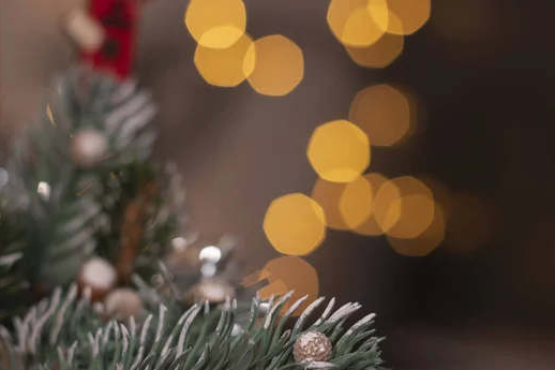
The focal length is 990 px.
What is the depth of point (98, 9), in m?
0.55
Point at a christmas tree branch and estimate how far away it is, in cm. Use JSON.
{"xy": [85, 177], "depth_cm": 41.3}
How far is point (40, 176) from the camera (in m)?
0.41
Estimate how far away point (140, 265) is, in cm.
42.3
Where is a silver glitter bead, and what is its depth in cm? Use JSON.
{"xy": [312, 348], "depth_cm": 29.1}
